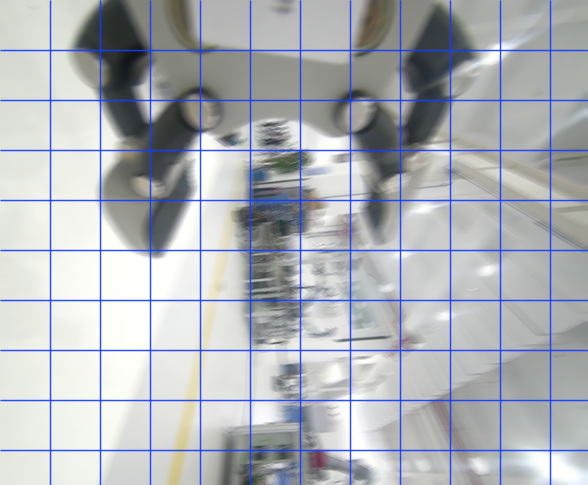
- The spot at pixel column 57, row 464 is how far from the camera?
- 0.18 m
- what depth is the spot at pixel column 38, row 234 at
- 0.19 m
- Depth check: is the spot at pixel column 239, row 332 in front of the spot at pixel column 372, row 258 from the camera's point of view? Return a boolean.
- True
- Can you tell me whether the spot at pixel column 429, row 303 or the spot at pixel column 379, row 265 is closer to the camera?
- The spot at pixel column 429, row 303
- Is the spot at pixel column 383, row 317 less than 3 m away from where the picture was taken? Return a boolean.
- False
